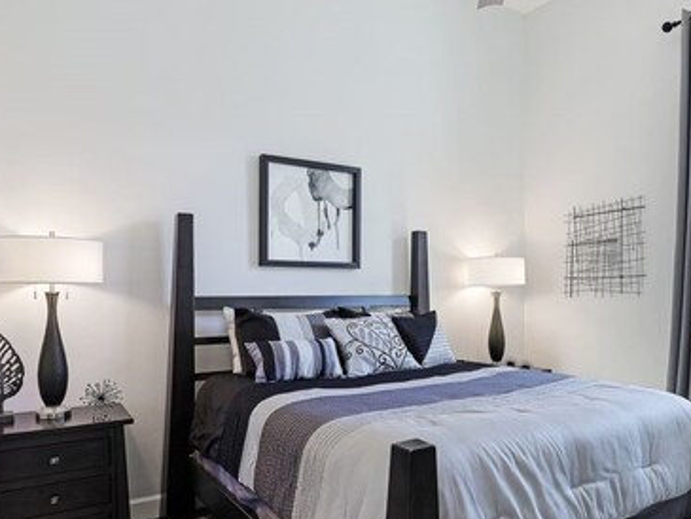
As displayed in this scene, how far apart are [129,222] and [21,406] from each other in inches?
41.2

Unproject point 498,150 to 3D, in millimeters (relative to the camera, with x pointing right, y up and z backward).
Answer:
(1268, 890, -4734)

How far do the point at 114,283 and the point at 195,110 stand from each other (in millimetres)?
1079

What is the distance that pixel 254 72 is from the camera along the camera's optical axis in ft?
12.4

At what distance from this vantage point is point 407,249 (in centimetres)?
426

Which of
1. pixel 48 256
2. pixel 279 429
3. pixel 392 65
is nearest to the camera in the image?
pixel 279 429

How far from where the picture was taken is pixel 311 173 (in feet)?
12.7

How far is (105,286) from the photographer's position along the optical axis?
3.33 m

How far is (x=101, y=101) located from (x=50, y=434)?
1.72m

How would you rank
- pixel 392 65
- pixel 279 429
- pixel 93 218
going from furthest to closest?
pixel 392 65, pixel 93 218, pixel 279 429

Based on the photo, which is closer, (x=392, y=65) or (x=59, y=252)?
(x=59, y=252)

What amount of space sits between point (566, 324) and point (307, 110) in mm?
2460

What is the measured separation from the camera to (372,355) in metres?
3.16

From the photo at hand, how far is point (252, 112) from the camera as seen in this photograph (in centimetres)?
376

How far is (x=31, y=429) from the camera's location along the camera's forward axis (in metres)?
2.70

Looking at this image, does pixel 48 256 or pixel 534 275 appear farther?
pixel 534 275

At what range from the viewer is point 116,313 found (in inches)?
132

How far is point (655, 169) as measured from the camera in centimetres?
369

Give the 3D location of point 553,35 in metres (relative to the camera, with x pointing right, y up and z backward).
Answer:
(1.66, 1.78, -4.56)

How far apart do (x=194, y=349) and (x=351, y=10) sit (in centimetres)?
246

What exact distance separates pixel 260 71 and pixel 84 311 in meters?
1.73

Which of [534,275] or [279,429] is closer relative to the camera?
[279,429]

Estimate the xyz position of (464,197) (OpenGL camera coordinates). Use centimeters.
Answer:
(95, 48, -455)
